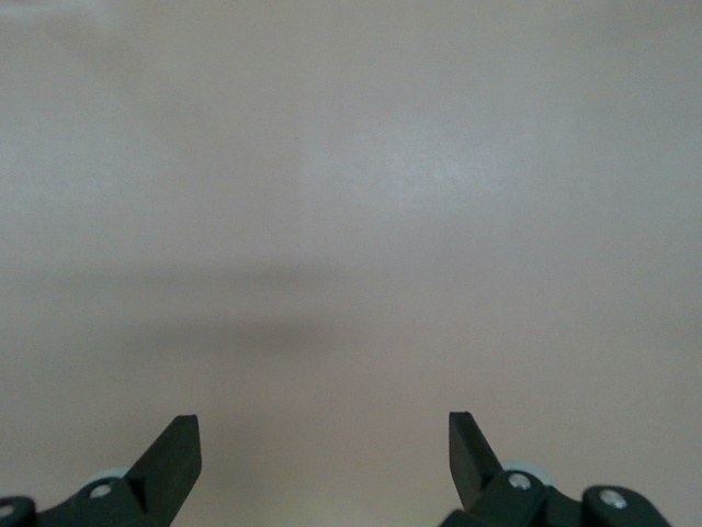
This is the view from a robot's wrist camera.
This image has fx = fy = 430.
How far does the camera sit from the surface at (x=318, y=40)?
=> Approximately 598 mm
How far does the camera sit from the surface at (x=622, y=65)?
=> Approximately 596 mm
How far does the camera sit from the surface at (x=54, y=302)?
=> Approximately 647 mm
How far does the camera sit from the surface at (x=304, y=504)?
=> Approximately 681 mm
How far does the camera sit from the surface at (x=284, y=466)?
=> Approximately 674 mm
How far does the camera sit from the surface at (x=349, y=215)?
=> Approximately 626 mm
